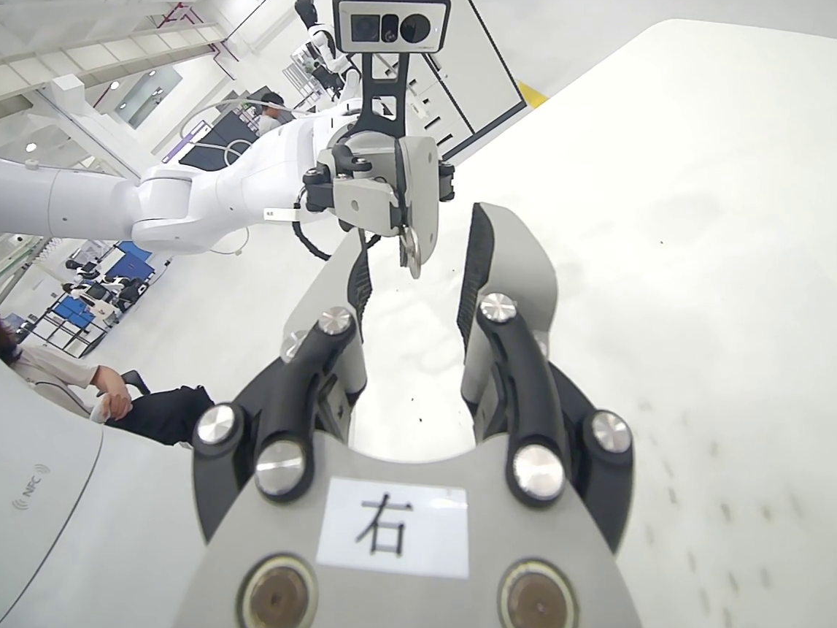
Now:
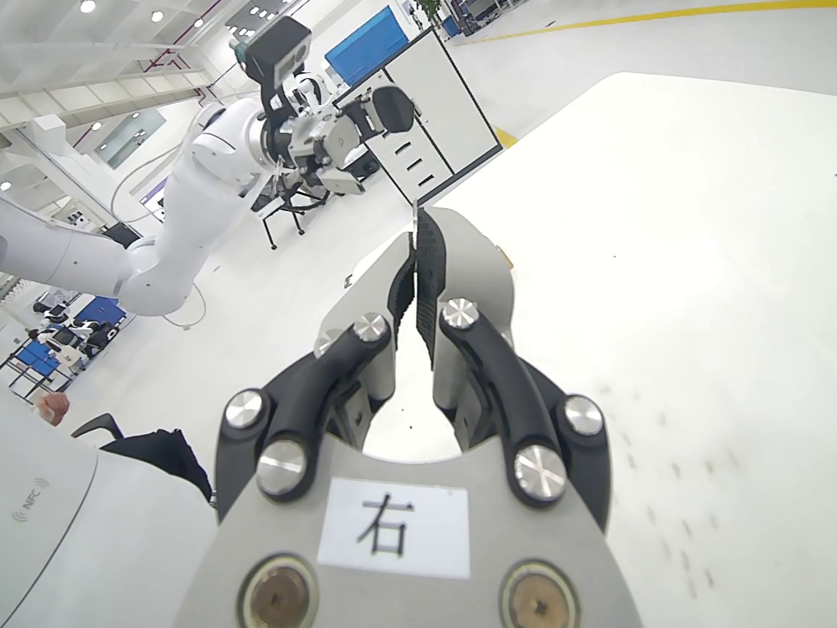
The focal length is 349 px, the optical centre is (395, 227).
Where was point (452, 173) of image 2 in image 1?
[472, 132]
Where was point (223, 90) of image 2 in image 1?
[238, 45]
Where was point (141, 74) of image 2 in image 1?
[154, 30]
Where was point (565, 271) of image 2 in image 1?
[601, 255]
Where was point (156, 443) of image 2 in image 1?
[179, 400]
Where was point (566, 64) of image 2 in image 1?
[602, 11]
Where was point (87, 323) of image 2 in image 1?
[118, 279]
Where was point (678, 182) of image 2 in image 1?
[744, 153]
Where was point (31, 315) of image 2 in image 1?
[65, 272]
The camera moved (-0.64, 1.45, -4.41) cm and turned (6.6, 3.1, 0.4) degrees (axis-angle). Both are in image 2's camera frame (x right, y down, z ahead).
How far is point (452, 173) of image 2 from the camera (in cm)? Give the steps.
Same point in image 1: (472, 132)
Lens distortion: small
Without the rotation = (472, 132) rotated by (-6.6, -3.1, -0.4) degrees = (450, 174)
Shift in x = 450 − 452 = -2 px, too small to triangulate
Estimated depth ≈ 244.8 cm
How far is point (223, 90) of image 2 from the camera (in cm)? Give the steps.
Same point in image 1: (238, 45)
Lens distortion: small
Without the rotation = (238, 45) rotated by (-6.6, -3.1, -0.4) degrees = (222, 91)
Shift in x = 222 − 223 = -1 px, too small to triangulate
Estimated depth ≈ 631.5 cm
